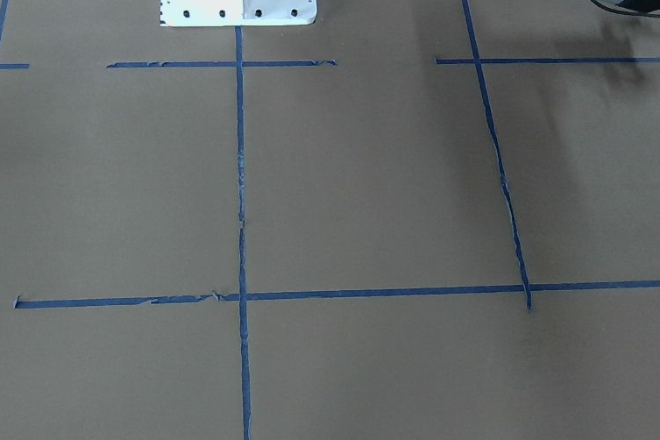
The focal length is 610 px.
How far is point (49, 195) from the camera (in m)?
0.885
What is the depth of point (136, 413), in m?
0.768
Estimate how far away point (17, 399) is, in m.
0.770
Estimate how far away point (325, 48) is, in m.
1.020
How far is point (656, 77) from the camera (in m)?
1.025
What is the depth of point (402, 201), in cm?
90.9
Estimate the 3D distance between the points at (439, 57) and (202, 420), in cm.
69.4
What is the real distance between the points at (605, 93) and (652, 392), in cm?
48.7
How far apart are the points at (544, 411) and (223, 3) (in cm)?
79.6
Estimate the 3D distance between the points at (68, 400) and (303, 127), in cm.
52.0
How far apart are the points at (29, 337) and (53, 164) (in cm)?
26.1
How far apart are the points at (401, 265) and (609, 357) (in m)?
0.302
